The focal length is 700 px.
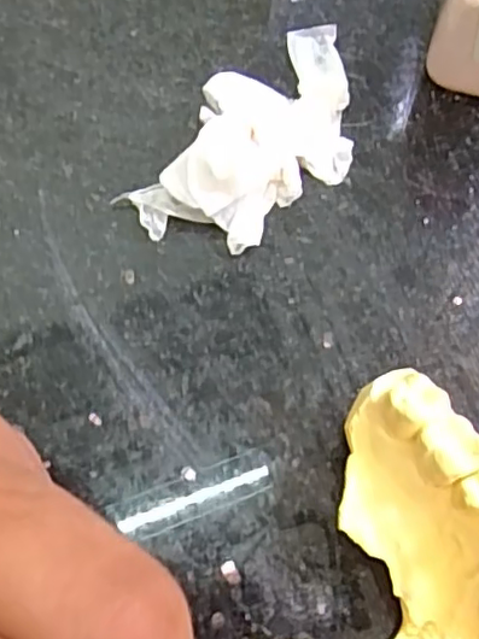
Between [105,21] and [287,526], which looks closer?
[287,526]

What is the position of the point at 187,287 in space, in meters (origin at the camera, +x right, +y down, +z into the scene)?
(-0.012, -0.008, 0.165)

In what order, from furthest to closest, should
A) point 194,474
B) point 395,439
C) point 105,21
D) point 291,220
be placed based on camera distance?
point 105,21, point 291,220, point 194,474, point 395,439

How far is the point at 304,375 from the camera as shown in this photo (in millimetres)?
156

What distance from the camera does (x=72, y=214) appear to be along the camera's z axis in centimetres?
17.4

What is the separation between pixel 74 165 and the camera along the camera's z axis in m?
0.179

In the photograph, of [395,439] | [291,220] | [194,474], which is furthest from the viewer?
[291,220]

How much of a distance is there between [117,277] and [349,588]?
8.4 cm

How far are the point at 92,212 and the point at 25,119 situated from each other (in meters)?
0.034

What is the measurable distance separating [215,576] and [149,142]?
4.10 inches

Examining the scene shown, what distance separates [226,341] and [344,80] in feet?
0.268

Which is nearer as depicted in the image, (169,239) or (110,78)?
(169,239)

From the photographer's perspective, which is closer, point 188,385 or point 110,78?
point 188,385

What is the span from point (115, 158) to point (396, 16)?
9.3 centimetres

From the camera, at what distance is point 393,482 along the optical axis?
0.438ft

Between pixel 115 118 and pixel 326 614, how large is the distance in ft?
0.419

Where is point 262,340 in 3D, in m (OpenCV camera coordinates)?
(0.005, 0.005, 0.160)

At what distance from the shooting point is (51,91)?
18.8 centimetres

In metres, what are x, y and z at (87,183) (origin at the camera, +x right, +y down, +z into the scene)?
(-0.038, -0.034, 0.176)

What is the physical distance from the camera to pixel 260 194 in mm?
167

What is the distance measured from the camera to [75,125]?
0.183 m

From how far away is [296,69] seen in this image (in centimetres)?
18.8

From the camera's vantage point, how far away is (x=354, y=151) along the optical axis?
17.5cm
